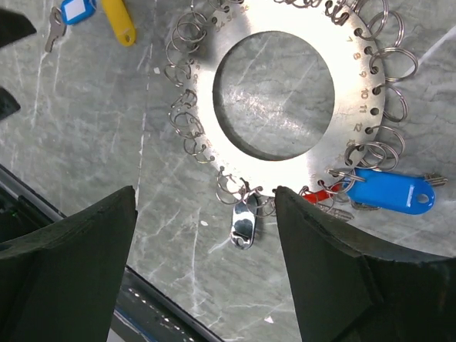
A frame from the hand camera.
Input: If a lamp at the camera lit two equally pale objects, which would get more light, the silver key at 58,26 or the blue tag at 400,193?
Output: The blue tag.
Input: If the hand sits mid-frame, which side of it, right or left, has less room to spare because of the yellow tag at 112,3?
Output: Left.
Input: Sliding the silver key at 58,26 straight sideways out of the frame, which way is the longer trip, right or left?
Output: Right.
Input: Dragging the mouse pointer from the silver key at 58,26 to the blue tag at 400,193 in this image, which way would it move, left or right?
Output: Right.
Input: Should I advise someone starting from the blue tag at 400,193 to search to the right in the image for the blue-tagged key at 78,7?
Output: No.
